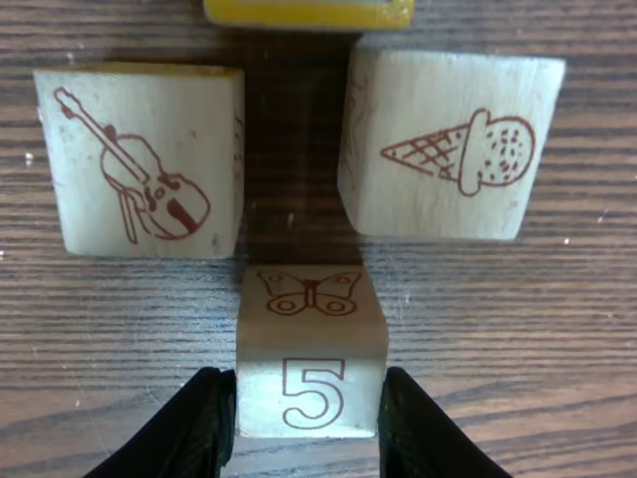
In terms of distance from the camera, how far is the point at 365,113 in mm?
70

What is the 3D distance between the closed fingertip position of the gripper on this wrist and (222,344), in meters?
0.032

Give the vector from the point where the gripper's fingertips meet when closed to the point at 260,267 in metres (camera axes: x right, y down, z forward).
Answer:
(-0.008, -0.027, 0.015)

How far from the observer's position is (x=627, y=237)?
4.57 inches

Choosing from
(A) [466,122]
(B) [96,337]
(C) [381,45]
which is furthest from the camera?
(B) [96,337]

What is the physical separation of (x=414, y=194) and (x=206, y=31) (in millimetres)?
55

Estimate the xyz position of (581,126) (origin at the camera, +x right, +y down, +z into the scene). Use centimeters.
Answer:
(6.1, -2.6, 10.3)

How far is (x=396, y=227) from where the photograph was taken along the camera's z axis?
0.076 meters

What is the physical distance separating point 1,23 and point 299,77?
62 mm

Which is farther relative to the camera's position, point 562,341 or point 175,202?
point 562,341

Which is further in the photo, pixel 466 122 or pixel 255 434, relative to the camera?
pixel 255 434

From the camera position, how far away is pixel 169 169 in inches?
2.68

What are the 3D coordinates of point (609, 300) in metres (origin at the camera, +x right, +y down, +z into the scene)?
(0.081, 0.017, 0.124)

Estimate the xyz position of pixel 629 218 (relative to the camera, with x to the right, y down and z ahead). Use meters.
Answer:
(0.079, -0.005, 0.114)

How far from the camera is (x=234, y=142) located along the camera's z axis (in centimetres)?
7.1

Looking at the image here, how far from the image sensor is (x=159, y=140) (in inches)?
2.60

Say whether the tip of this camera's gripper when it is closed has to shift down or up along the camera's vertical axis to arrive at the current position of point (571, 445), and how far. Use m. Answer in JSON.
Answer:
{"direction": "down", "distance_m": 0.035}

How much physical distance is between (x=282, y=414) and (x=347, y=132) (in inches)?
2.40

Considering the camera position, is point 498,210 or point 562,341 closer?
point 498,210

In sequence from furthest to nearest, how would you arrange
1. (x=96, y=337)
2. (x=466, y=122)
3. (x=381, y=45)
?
(x=96, y=337) → (x=381, y=45) → (x=466, y=122)

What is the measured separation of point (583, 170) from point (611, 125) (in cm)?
1.1

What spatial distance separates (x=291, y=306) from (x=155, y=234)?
0.118 feet

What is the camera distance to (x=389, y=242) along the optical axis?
0.111 meters

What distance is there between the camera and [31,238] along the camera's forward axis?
0.102 m

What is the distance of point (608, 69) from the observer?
9.8 cm

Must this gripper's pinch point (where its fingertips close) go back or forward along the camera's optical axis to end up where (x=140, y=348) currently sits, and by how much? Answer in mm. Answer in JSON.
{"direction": "forward", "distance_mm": 23}

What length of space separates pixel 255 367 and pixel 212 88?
0.054m
